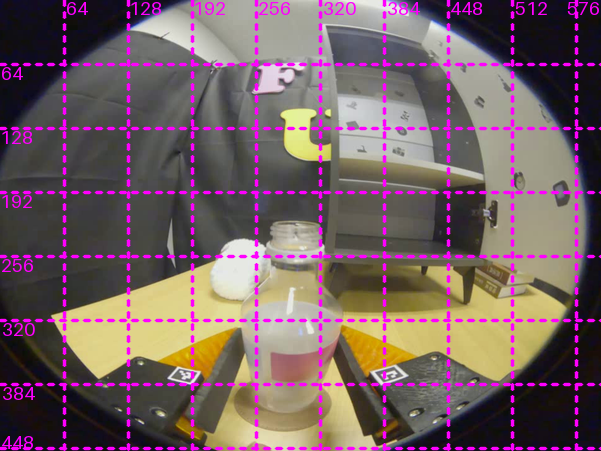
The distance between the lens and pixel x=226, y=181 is 90 cm.
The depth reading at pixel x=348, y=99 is 61 cm.
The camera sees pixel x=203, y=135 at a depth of 88 cm.
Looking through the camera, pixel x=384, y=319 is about 35 cm away.
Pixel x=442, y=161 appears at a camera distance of 51 cm.
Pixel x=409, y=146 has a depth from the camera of 59 cm.
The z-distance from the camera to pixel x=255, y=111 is 87 cm.
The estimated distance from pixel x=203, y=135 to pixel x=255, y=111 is 31 cm.
